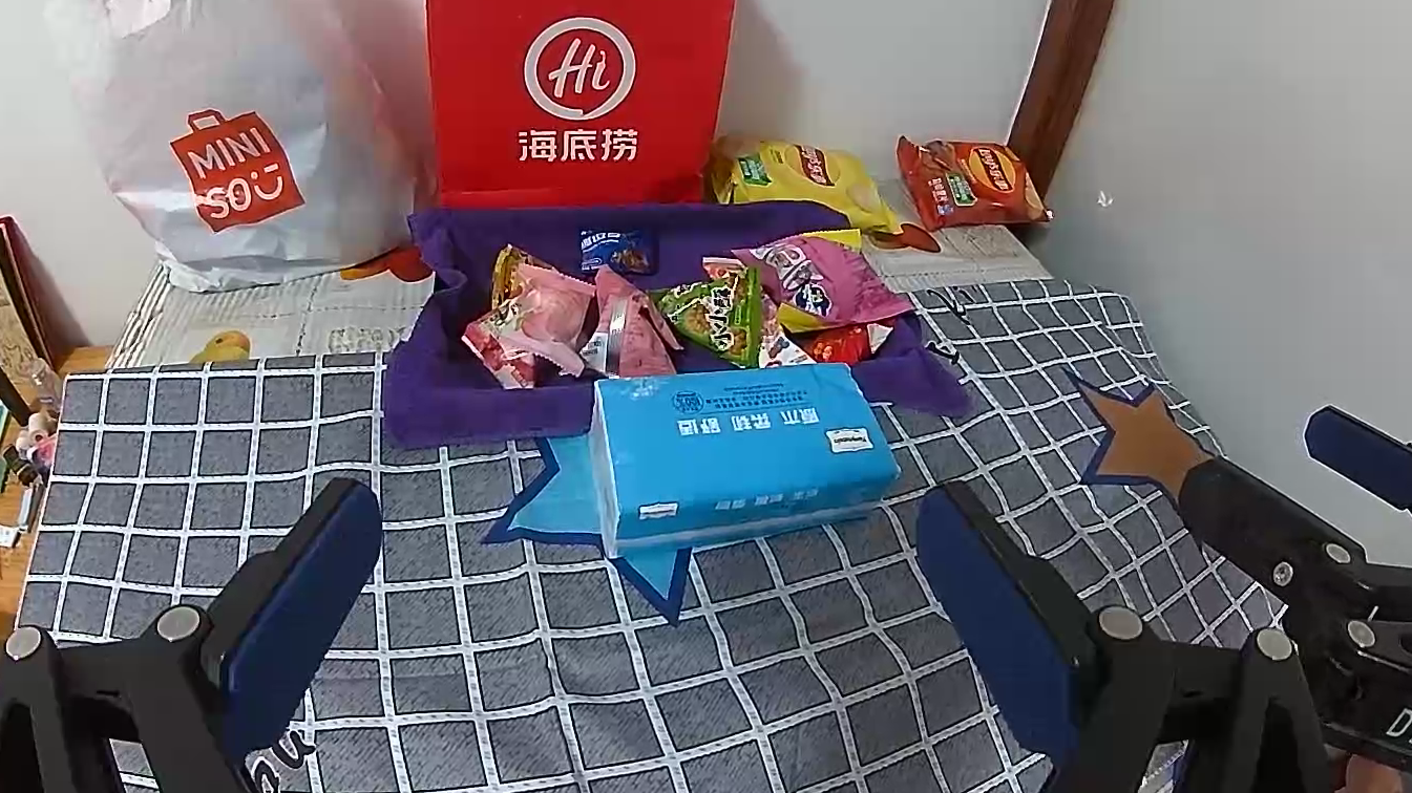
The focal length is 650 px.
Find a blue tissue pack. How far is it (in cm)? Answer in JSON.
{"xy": [743, 451], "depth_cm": 32.3}
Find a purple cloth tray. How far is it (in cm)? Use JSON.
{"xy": [440, 394], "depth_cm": 35.7}
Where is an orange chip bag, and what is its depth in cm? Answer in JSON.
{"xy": [960, 181], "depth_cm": 65.2}
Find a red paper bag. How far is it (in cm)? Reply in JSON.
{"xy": [574, 29], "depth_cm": 44.1}
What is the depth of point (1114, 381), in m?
0.473
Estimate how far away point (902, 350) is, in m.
0.434
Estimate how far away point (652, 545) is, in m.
0.325
